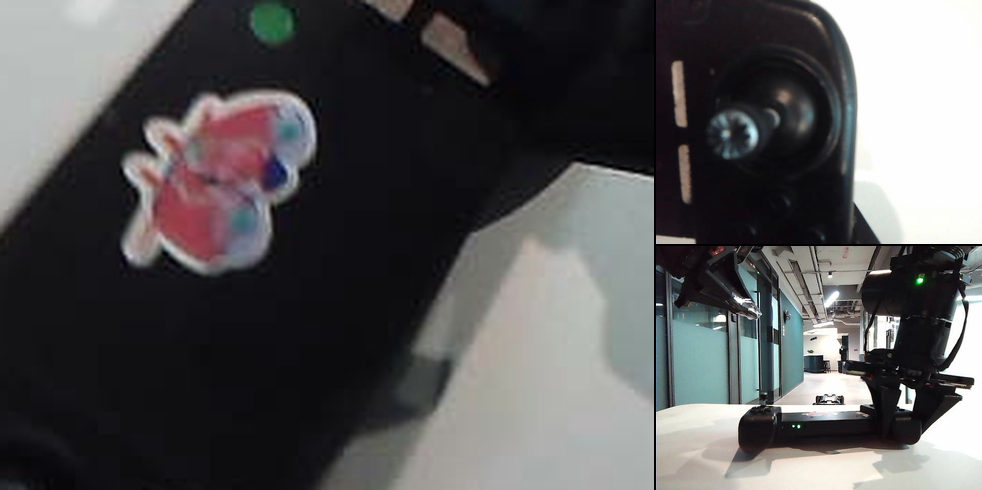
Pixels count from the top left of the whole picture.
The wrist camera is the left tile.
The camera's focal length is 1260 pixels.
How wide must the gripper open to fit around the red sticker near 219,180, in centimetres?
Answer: about 3.6 centimetres
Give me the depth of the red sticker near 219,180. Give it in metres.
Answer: about 0.265 metres
